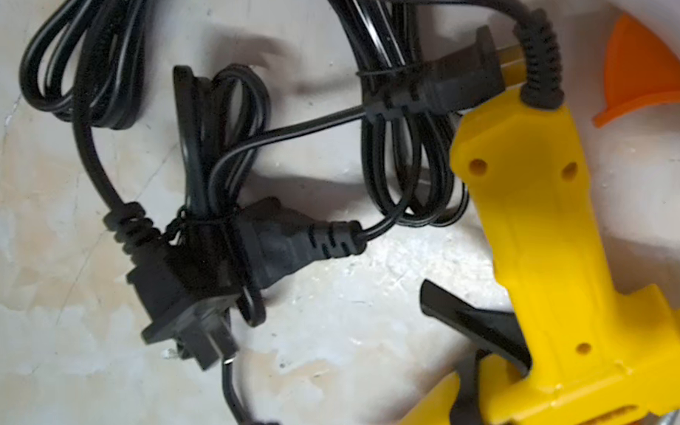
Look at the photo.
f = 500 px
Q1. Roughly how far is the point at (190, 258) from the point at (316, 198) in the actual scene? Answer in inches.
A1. 1.7

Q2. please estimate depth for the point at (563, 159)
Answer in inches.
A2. 4.7

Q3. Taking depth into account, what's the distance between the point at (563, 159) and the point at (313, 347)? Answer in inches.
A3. 5.2

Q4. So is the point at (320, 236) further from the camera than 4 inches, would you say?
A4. Yes

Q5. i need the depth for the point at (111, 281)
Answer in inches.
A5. 9.4

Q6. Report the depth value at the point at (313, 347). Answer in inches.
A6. 8.4

